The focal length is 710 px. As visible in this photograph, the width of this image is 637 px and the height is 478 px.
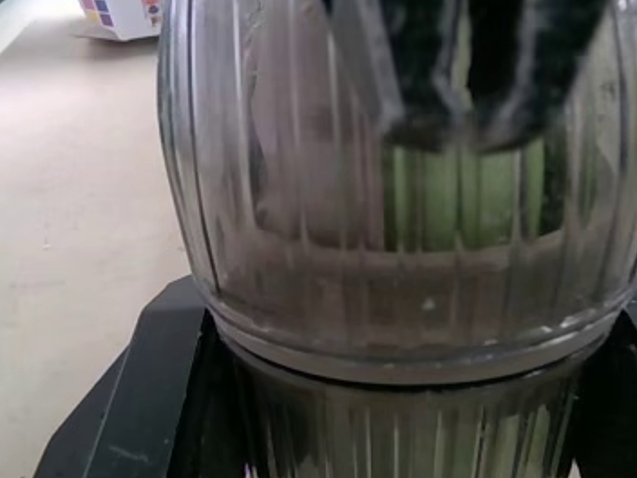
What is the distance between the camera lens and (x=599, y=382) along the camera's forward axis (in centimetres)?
7.5

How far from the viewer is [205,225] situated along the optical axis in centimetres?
6.3

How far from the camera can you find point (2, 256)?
0.209 metres

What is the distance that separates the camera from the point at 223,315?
69 millimetres

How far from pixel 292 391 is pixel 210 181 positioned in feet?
0.071

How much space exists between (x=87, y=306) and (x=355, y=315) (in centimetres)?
14.3

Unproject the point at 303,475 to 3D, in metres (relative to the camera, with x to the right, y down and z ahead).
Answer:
(-0.002, 0.025, 0.077)

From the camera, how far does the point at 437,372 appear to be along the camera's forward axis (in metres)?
0.062

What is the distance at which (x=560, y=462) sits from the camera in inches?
3.11

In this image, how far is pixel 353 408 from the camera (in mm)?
66

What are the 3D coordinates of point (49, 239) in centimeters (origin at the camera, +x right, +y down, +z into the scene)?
(-8.0, 0.0, 21.3)

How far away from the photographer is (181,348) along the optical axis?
0.071 meters

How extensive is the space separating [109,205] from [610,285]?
0.615ft

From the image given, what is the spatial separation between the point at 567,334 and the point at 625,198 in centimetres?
1.3

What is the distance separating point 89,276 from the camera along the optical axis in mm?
198

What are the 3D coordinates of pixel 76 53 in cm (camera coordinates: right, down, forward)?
(-11.5, -8.9, 33.6)

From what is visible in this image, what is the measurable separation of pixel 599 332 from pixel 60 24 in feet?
1.185

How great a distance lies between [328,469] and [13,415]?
0.113 m
